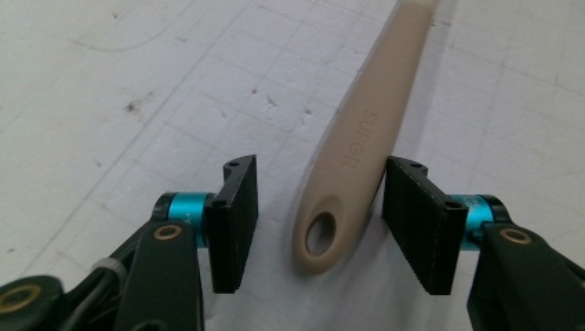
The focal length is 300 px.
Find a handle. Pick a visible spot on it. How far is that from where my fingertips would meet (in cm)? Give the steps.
Where the fingertips would meet: pixel (318, 185), depth ~ 11.4 cm
Handle: pixel (348, 168), depth ~ 8.8 cm
Ahead = object depth - fingertip depth = 8.8 - 11.4 = -2.6 cm
Right of the fingertips ~ 0.7 cm
Down from the fingertips ~ -0.6 cm
Total distance = sqrt(ahead**2 + right**2 + down**2) = sqrt((-2.6)**2 + 0.7**2 + (-0.6)**2) = 2.8 cm
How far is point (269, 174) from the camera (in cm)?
11.6
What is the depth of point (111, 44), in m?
0.143
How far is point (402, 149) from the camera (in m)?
0.122
